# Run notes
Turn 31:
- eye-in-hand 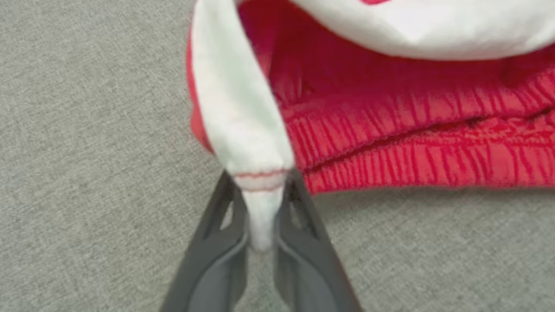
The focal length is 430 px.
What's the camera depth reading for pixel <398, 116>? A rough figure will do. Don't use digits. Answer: One hundred thirty-two millimetres.
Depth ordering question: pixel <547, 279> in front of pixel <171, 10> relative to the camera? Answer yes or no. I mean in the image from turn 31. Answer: Yes.
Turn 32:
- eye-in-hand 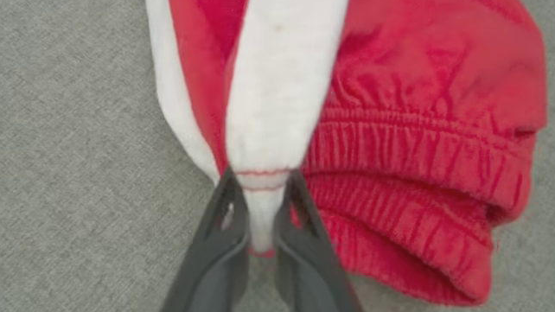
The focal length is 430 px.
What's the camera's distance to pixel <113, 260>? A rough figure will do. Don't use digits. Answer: One hundred thirty-nine millimetres.
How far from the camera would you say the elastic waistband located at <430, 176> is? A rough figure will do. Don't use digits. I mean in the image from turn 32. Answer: One hundred seventeen millimetres.
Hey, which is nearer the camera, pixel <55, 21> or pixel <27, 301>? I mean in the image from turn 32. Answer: Pixel <27, 301>.
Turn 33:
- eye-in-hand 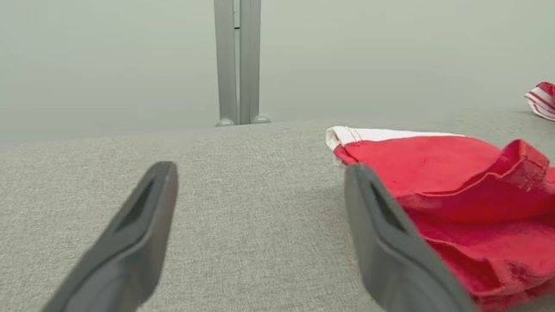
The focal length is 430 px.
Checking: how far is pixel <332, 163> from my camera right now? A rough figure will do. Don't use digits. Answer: Three hundred ninety-six millimetres.
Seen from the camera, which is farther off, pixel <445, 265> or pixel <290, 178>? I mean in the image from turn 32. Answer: Pixel <445, 265>.
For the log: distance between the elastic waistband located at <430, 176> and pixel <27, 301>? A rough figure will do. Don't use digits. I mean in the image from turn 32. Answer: One hundred thirty millimetres.
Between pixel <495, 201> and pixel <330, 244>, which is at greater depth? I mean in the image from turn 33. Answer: Pixel <330, 244>.
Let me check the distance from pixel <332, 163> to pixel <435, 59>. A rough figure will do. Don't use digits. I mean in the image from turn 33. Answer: Five hundred sixty-seven millimetres.
